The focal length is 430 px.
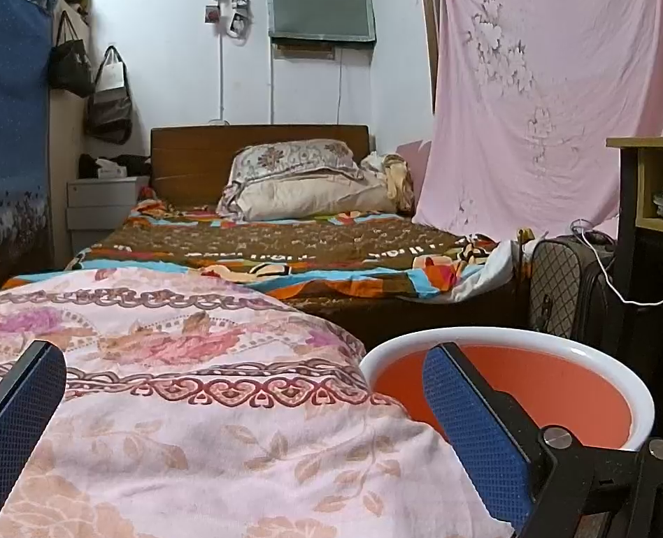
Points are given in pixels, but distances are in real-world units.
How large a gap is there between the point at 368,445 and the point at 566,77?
1.360 m

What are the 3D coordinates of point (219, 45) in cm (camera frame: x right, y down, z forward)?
(-69.5, -147.7, 249.6)

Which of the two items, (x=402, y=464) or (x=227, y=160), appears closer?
(x=402, y=464)

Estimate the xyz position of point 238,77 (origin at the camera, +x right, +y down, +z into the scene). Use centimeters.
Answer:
(-57.5, -125.1, 257.9)

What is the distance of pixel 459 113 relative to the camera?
174.8cm

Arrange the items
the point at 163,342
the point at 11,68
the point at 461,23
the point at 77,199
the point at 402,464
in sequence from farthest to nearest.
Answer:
the point at 77,199 → the point at 461,23 → the point at 11,68 → the point at 163,342 → the point at 402,464

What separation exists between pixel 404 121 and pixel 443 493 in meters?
2.444

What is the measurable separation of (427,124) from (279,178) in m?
0.841

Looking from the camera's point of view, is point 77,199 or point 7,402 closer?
point 7,402

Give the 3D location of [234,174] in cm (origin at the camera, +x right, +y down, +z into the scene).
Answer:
(-54.0, -53.3, 234.4)

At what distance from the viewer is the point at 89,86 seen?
186.0 centimetres

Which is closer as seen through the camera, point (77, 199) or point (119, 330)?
point (119, 330)

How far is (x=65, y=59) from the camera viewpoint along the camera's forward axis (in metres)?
1.626

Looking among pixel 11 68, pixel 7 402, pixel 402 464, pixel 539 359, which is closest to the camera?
pixel 7 402

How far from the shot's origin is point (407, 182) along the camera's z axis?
2349 mm

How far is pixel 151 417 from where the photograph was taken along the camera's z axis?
194mm

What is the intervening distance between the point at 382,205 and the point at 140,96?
5.556 feet

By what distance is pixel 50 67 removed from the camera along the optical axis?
62.33 inches

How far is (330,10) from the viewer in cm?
254.5

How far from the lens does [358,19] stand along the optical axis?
259.6cm

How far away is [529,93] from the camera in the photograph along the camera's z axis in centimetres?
132.0

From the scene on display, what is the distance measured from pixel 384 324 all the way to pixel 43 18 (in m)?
1.997

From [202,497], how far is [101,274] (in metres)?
0.356
